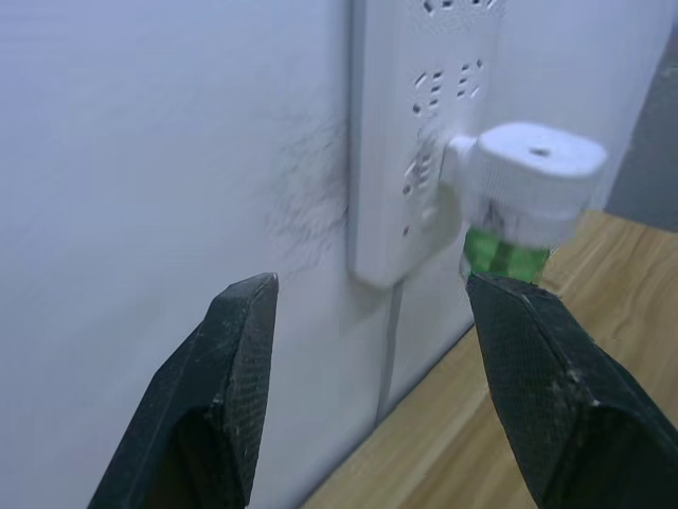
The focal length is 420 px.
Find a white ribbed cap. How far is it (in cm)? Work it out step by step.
Pixel: (531, 175)
Endpoints: (464, 162), (587, 203)
Apparent span = sqrt((587 - 464)^2 + (203 - 162)^2) = 130 px
Real span: about 5.7 cm
Depth = focal length * real span / apparent span = 420 * 5.7 / 130 = 18.4 cm
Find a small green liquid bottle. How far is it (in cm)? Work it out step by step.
Pixel: (488, 253)
Endpoints: (464, 250), (541, 272)
Apparent span = sqrt((541 - 464)^2 + (272 - 250)^2) = 80 px
Real span: about 3.9 cm
Depth = focal length * real span / apparent span = 420 * 3.9 / 80 = 20.5 cm
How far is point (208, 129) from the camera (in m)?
0.150
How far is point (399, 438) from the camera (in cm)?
34.8
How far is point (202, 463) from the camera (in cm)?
6.1
